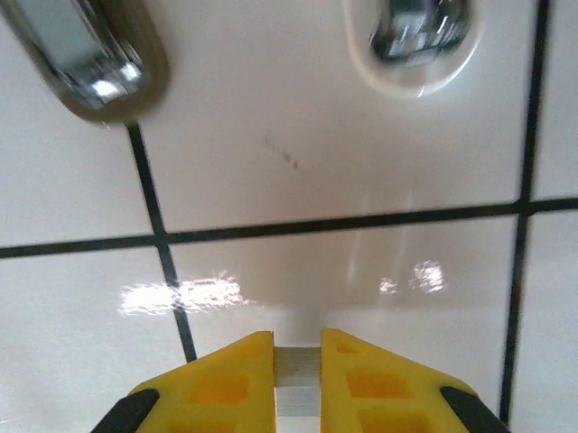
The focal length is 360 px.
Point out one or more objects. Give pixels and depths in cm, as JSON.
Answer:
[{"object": "thin staple strip", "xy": [298, 377], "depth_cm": 9.1}]

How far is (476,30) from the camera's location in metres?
0.078

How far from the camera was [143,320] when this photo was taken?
4.48 inches

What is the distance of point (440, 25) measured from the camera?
0.069m

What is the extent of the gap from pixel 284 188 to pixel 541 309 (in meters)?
0.083

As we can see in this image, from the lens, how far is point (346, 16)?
0.080 m

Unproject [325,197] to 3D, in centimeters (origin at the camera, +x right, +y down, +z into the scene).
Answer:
(1.0, -0.6, 9.6)

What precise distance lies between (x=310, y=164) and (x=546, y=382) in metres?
0.101

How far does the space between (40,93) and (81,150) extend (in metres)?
0.017

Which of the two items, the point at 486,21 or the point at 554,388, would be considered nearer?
the point at 486,21

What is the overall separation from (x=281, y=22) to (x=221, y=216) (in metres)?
0.051

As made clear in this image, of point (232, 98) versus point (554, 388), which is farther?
point (554, 388)

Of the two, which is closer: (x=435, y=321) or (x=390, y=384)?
(x=390, y=384)

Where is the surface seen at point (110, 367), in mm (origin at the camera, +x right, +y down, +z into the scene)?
(-61, 51, 121)

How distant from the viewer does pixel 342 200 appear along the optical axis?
3.78 inches

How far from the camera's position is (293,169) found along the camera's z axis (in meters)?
0.094

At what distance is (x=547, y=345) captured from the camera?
10.6cm

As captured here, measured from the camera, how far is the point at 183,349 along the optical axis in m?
0.116
